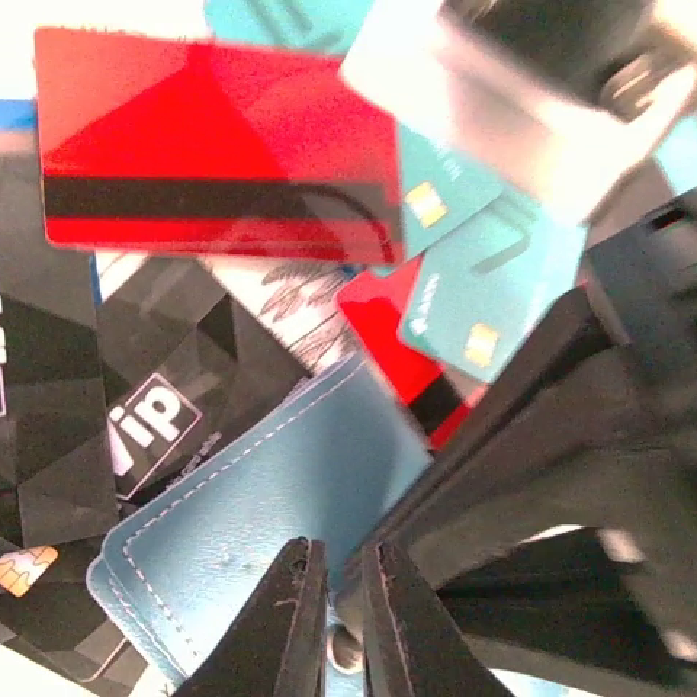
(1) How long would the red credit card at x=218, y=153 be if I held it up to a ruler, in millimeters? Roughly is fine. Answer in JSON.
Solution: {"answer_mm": 91}
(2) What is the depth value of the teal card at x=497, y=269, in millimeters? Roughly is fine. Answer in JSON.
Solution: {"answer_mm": 189}
